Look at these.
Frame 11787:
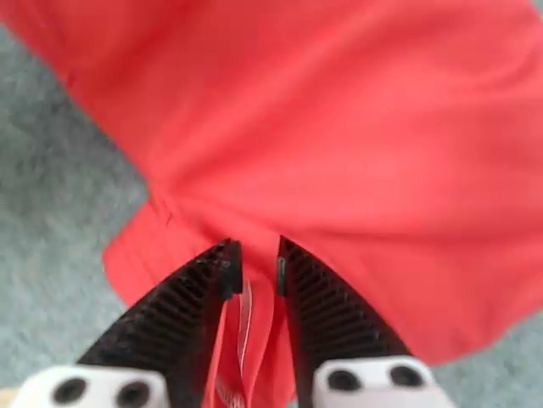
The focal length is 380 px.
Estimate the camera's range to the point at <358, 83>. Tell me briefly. I'd say 14.5 cm.
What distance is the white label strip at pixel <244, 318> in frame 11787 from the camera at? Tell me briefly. Somewhere near 16.2 cm.
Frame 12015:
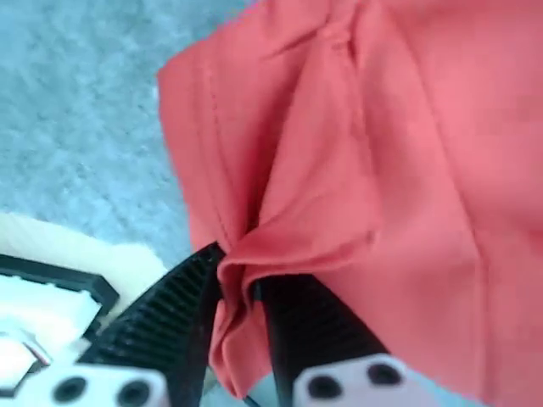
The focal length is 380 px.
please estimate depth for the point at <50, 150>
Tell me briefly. It's about 11.3 cm away.
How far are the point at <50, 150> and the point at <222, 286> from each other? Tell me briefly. That's roughly 6.4 cm.
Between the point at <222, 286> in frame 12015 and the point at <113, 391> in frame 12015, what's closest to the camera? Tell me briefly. The point at <113, 391> in frame 12015 is nearer.
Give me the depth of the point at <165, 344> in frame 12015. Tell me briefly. Maybe 8.6 cm.
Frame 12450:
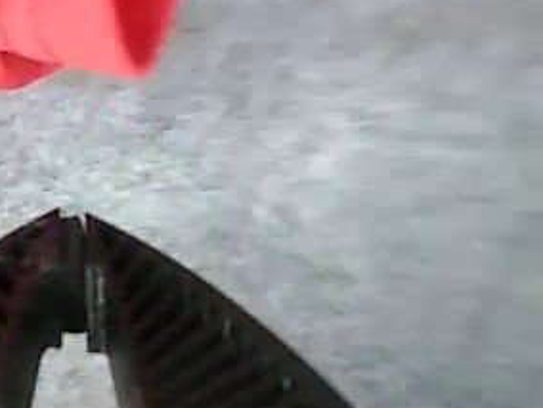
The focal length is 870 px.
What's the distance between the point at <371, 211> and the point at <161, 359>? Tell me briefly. Close to 8.5 cm.
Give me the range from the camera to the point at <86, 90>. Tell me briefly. 16.1 cm, roughly.
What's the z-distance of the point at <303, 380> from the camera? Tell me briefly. It's roughly 10.1 cm from the lens.
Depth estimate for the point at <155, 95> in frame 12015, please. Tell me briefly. Somewhere near 9.7 cm.
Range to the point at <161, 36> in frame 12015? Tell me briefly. Roughly 8.8 cm.
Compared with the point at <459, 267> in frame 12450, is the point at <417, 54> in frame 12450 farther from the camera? No.
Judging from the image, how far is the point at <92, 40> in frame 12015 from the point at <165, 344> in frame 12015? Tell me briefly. Around 7.2 cm.
